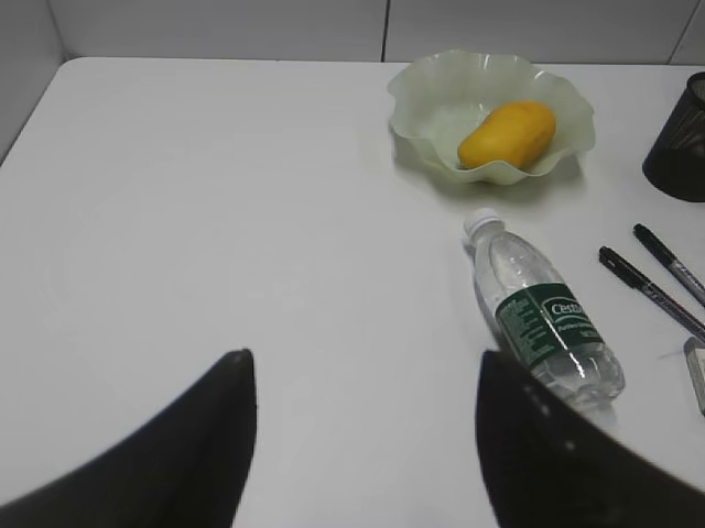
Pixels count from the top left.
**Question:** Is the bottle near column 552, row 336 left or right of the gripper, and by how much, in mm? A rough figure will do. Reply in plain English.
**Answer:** Measured left/right from the fingertips, the bottle near column 552, row 336 sits 129 mm right.

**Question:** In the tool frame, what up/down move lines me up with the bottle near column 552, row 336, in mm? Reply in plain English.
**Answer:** The up/down offset of the bottle near column 552, row 336 from the tool axis, in gripper coordinates, is 112 mm down.

